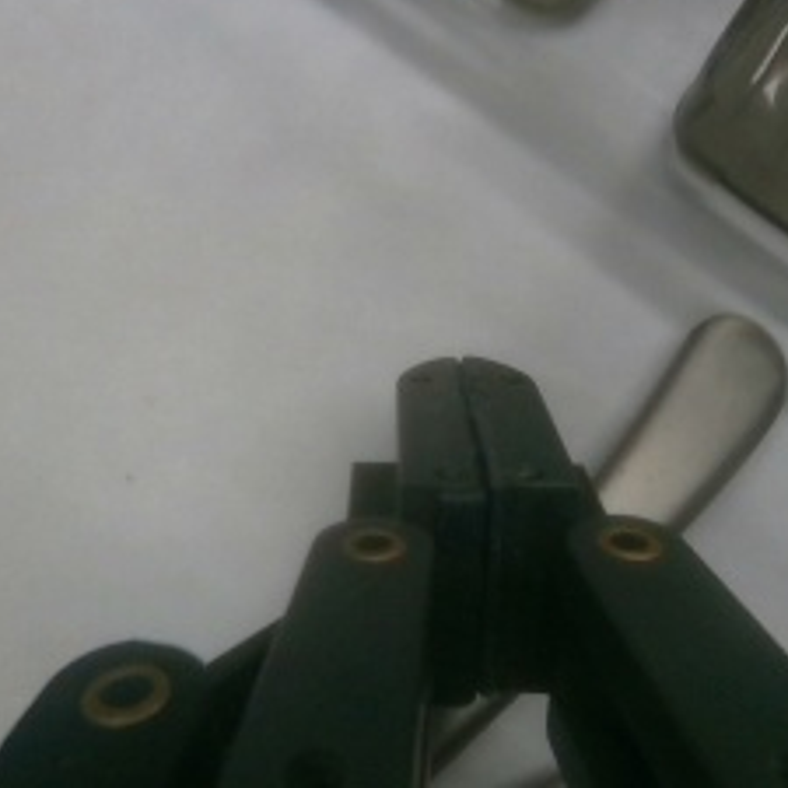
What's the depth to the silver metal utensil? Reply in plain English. The camera is 4.9 inches from the silver metal utensil.
